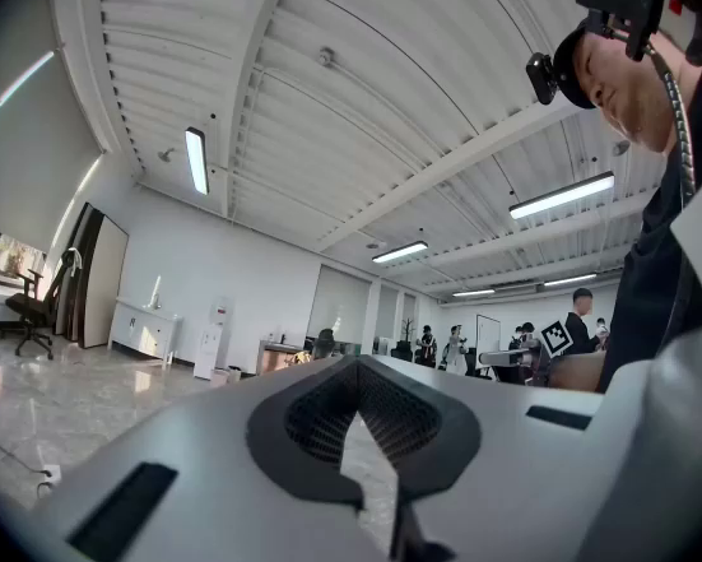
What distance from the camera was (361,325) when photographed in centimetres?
489.2

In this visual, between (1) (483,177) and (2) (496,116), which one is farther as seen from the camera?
(1) (483,177)

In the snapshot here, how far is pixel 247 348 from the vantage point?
3311 mm

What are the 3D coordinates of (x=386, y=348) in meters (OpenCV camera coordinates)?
(0.963, 1.862, 5.120)

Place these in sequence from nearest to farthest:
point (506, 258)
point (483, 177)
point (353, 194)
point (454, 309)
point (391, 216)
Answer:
point (483, 177) → point (353, 194) → point (391, 216) → point (506, 258) → point (454, 309)

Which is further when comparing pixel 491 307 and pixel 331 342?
pixel 491 307

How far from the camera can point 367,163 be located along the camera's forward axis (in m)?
1.883

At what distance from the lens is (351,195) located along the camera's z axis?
2469 mm

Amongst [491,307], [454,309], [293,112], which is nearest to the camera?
[293,112]

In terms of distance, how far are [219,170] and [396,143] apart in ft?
8.088

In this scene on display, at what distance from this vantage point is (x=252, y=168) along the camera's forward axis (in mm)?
2170

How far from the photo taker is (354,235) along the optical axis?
351.9cm

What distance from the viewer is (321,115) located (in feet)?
4.536

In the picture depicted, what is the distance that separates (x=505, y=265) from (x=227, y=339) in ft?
18.824

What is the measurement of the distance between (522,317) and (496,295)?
91.3cm

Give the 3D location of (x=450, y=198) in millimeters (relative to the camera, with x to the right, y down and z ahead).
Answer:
(1254, -1032, 2119)

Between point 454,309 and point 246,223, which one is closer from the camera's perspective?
point 246,223

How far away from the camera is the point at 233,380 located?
109.86 inches

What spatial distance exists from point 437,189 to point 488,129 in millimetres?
903

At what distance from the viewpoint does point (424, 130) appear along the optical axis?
1.358 m

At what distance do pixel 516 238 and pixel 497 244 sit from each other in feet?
1.085

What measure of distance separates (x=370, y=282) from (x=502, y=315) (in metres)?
3.692

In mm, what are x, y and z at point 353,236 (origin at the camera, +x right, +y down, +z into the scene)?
(46, -850, 3591)
